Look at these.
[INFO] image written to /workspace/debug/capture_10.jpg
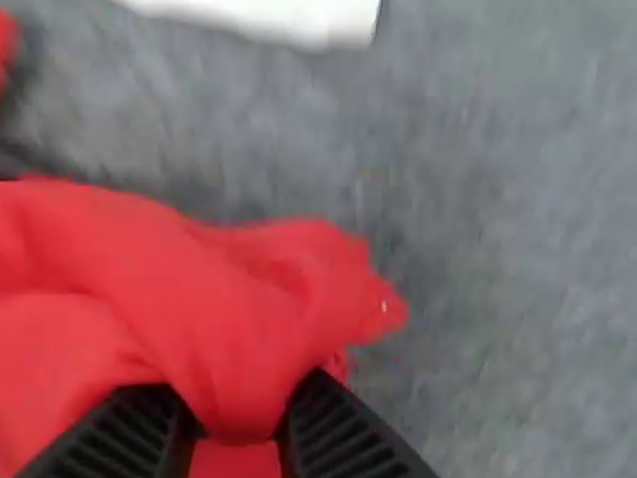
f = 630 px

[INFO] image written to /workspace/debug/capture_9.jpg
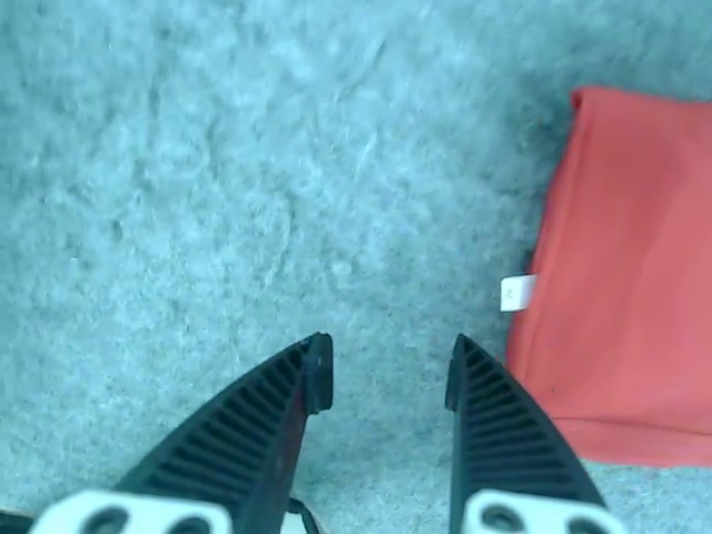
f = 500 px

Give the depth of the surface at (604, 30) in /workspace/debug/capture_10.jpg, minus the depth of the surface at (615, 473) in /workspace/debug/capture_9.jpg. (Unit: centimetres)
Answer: 6.4 cm
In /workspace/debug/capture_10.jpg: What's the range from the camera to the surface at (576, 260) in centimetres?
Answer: 31.4 cm
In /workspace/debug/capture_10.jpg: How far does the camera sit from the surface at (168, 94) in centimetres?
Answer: 25.6 cm
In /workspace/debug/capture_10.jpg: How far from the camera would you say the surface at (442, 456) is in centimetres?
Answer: 27.5 cm
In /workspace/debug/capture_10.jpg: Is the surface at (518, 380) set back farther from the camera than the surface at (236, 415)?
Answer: yes
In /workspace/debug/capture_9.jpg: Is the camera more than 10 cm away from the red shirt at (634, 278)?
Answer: yes
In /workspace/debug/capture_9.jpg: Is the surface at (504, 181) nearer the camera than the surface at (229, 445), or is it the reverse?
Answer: the surface at (229, 445)
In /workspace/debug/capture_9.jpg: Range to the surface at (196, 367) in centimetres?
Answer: 25.2 cm
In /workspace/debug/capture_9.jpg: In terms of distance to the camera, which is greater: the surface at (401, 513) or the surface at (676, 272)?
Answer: the surface at (401, 513)
